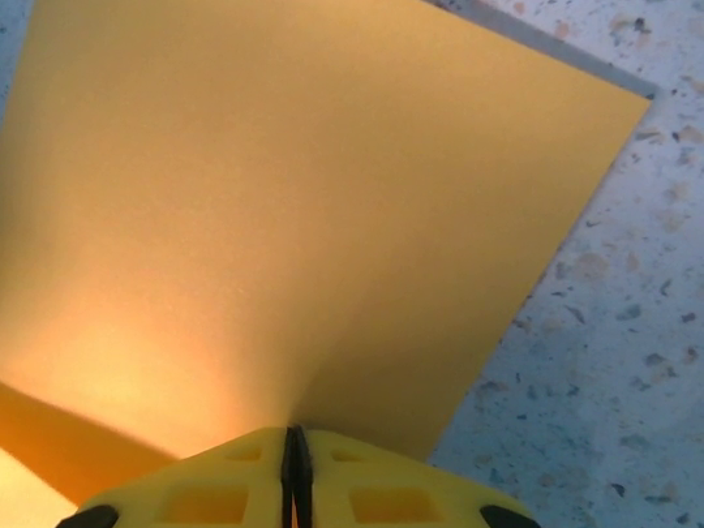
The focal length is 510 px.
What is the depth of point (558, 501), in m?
0.083
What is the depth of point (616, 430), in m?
0.080
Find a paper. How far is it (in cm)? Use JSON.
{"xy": [284, 189], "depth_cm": 8.8}
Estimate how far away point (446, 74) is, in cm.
8.0
